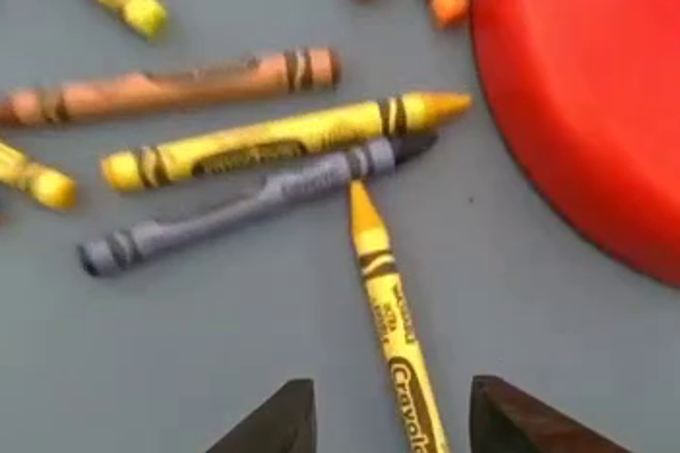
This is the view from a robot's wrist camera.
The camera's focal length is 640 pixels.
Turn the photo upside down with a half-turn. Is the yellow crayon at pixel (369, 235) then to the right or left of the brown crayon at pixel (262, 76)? left
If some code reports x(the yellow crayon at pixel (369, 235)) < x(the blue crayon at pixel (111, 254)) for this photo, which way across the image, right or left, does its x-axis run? left
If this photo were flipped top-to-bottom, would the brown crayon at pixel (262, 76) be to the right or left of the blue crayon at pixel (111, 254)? right
